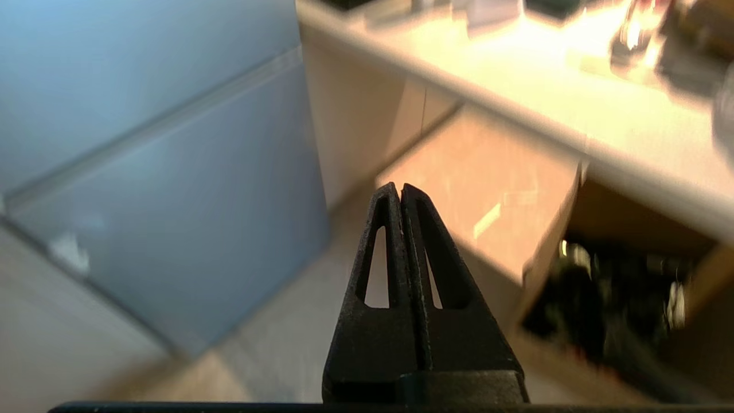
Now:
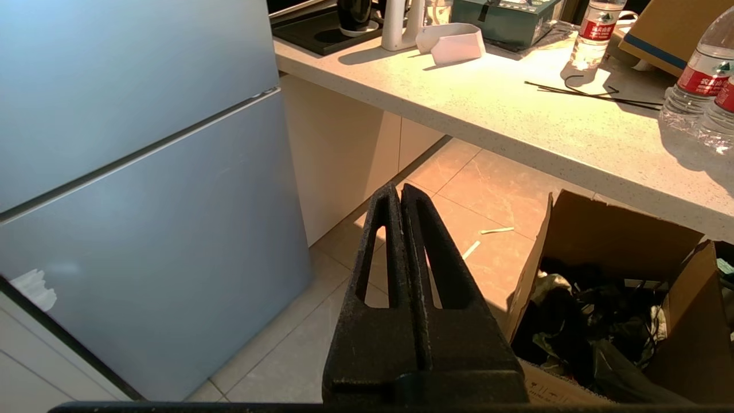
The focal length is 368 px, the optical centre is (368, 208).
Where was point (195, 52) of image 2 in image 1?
[212, 14]
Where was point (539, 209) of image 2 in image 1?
[565, 175]
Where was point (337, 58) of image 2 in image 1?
[362, 19]
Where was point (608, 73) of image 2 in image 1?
[661, 46]
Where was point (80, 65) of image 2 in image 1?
[96, 33]
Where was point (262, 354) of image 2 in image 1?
[282, 308]
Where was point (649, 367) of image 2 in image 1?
[661, 344]
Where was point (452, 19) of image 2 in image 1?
out of view
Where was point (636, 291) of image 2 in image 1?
[658, 269]
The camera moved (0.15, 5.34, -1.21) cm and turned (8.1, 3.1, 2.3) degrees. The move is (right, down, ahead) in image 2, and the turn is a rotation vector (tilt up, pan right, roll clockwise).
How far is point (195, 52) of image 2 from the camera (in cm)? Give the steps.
Match in image 1: (212, 14)
Lens distortion: small
Without the rotation = (212, 14) rotated by (-8.1, -3.1, -2.3) degrees = (192, 79)
Disparity in y = 79 - 52 = 27 px
Pixels from centre = 79 - 208 = -129 px
Depth = (focal length * move down - pixels from centre * move ahead) / disparity = (368 * 5.34 - (-129) * (-1.21)) / 27 = (1965.12 - 156.09) / 27 = 1809.03 / 27 = 67.0 cm
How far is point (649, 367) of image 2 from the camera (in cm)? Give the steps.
Match in image 1: (661, 344)
Lens distortion: small
Without the rotation = (661, 344) rotated by (-8.1, -3.1, -2.3) degrees = (653, 387)
Disparity in y = 387 - 367 = 20 px
Pixels from centre = 387 - 208 = 179 px
Depth = (focal length * move down - pixels from centre * move ahead) / disparity = (368 * 5.34 - 179 * (-1.21)) / 20 = (1965.12 - (-216.59)) / 20 = 2181.71 / 20 = 109.1 cm
